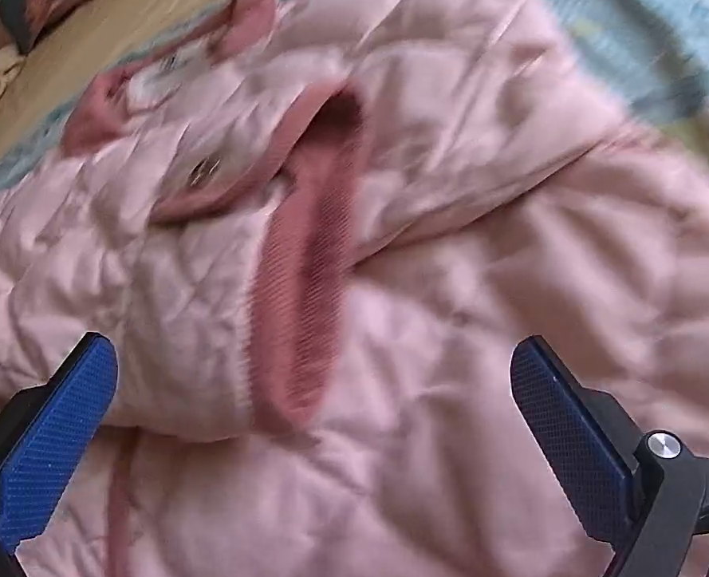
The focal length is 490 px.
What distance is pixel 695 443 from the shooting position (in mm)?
109

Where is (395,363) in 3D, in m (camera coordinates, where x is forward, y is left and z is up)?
(0.174, -0.015, -0.027)

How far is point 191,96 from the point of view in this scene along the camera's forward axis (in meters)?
0.275

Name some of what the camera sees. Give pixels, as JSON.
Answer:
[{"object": "metal snap", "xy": [202, 170]}, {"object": "darker pink ribbed cuff", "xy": [310, 256]}]

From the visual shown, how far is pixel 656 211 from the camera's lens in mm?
150

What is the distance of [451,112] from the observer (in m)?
0.191

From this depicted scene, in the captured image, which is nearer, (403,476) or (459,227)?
(403,476)

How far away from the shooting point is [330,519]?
150mm

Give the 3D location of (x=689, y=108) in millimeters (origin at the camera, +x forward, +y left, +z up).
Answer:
(187, -167, 78)

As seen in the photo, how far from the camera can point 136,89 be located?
391 mm

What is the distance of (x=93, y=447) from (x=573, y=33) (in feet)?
1.151

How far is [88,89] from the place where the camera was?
0.402 metres

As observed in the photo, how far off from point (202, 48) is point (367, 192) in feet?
0.941

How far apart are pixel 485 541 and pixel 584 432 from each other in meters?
0.066

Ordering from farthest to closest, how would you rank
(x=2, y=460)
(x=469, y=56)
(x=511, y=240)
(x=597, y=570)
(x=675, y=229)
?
1. (x=469, y=56)
2. (x=511, y=240)
3. (x=675, y=229)
4. (x=597, y=570)
5. (x=2, y=460)

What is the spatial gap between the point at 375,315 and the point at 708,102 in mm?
187

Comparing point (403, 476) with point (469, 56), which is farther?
point (469, 56)

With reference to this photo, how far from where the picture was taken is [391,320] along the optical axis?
0.603 feet
